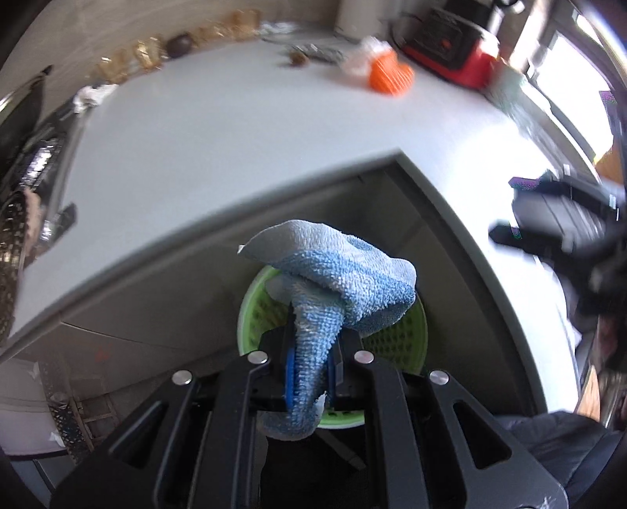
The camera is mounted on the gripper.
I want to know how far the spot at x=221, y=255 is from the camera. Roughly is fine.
27 cm
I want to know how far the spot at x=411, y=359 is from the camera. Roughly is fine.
31 cm
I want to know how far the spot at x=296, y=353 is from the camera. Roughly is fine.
8 cm
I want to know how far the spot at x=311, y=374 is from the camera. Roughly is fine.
8 cm
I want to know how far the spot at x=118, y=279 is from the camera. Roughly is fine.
19 cm
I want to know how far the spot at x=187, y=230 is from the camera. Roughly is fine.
19 cm
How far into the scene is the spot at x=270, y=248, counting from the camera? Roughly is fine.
11 cm
